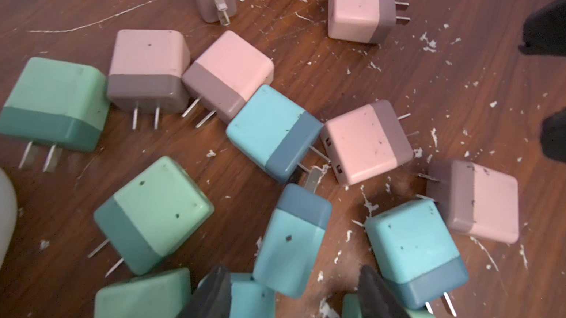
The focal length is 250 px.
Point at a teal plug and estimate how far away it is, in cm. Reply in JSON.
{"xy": [288, 252], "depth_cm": 11.7}
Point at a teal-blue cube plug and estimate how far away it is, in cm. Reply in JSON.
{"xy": [417, 255], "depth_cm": 13.7}
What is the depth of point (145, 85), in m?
0.145
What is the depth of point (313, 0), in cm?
20.6
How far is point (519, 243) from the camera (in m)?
0.173
